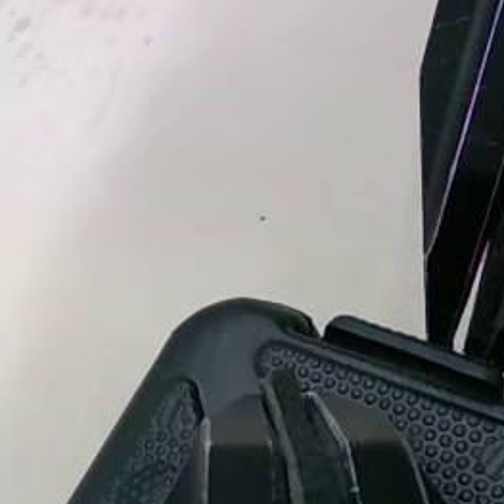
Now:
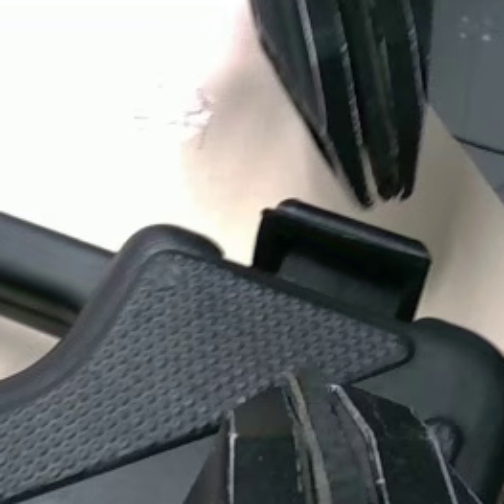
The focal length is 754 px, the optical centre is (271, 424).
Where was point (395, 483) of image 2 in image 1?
on the gripper
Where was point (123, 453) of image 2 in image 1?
moved
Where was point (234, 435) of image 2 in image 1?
on the gripper
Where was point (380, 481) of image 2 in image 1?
on the gripper
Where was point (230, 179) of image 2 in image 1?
out of view
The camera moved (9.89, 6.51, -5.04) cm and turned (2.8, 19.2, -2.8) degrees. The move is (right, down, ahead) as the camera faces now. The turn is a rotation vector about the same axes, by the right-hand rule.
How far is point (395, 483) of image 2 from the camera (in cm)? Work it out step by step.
Match in image 1: it moves with the camera, so can't triangulate
Depth by eye ≈ 6.9 cm
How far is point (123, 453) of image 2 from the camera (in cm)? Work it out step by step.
Match in image 1: it moved, so can't triangulate
Depth by eye ≈ 10.3 cm
